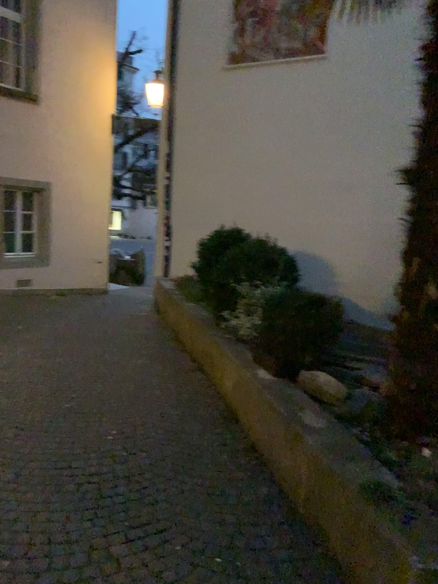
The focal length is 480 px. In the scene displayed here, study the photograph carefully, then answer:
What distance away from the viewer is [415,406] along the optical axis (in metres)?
2.54

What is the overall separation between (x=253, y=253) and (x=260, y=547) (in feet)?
10.5

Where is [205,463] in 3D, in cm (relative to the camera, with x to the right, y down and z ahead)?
(-8, 108, 294)

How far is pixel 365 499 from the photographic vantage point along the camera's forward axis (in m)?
1.90

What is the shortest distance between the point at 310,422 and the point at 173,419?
1.33 meters

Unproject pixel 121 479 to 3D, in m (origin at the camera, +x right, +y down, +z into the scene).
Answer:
(-0.55, 1.09, 2.72)

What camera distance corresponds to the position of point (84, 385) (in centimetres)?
423

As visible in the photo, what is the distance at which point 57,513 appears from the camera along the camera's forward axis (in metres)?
2.38

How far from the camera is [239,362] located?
3.77 metres

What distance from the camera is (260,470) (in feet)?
9.36

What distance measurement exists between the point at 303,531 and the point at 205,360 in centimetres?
224

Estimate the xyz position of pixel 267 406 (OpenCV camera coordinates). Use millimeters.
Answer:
(306, 755, 3037)

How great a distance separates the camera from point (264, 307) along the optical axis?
3.97m

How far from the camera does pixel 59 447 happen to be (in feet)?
10.1

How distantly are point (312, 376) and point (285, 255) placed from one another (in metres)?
2.00

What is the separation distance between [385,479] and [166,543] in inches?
40.8

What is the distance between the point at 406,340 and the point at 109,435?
2.01 metres

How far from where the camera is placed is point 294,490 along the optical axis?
246 cm
